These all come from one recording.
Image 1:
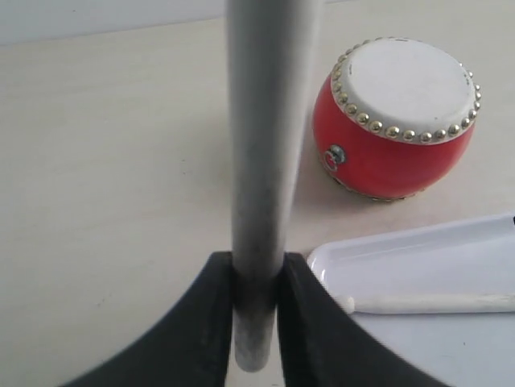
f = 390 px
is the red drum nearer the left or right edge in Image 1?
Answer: Right
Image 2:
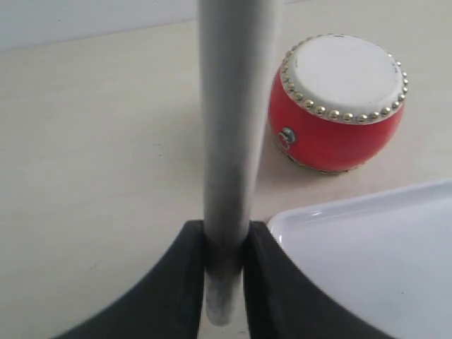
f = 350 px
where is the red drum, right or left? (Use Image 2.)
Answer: Right
